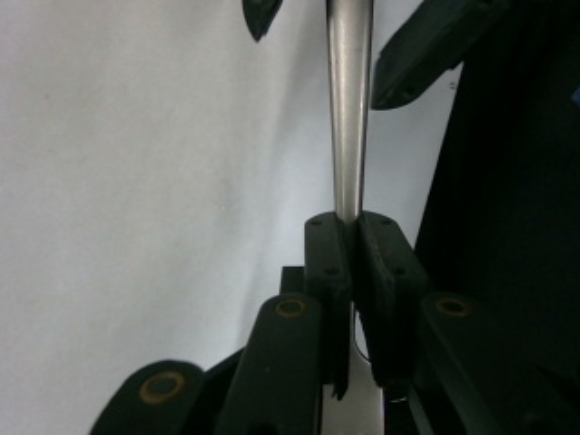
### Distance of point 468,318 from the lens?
Point 468,318 appears at a camera distance of 6.1 cm.

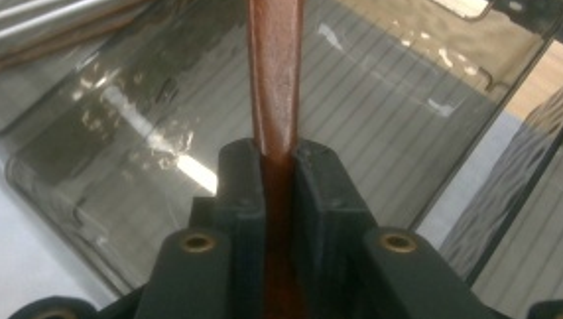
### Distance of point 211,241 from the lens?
Point 211,241 appears at a camera distance of 6.8 cm.

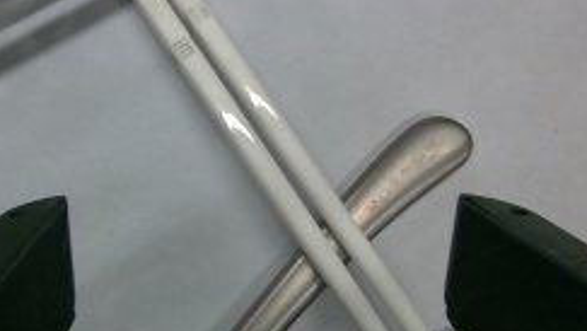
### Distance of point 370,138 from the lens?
Point 370,138 appears at a camera distance of 16.3 cm.

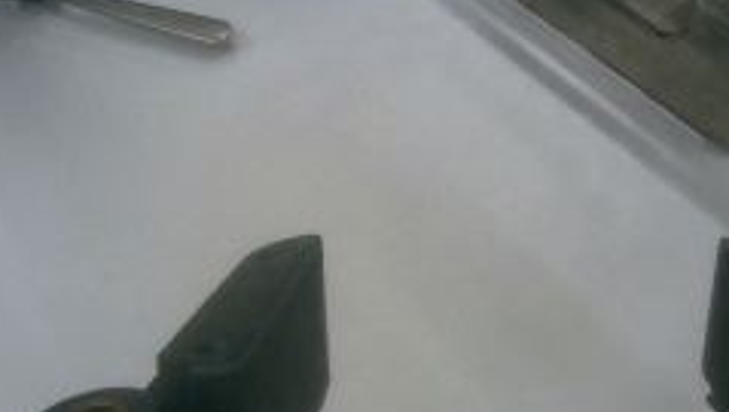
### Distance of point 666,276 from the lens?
Point 666,276 appears at a camera distance of 19.8 cm.

